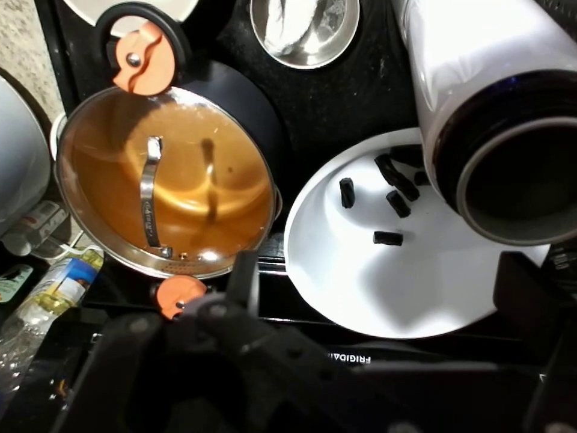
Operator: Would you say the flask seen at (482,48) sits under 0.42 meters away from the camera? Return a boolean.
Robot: true
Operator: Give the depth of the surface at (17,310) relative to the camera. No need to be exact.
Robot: Somewhere near 0.68 meters.
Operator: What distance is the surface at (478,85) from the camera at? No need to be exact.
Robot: 0.16 meters from the camera.
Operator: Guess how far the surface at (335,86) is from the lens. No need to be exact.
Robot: Approximately 0.52 meters.
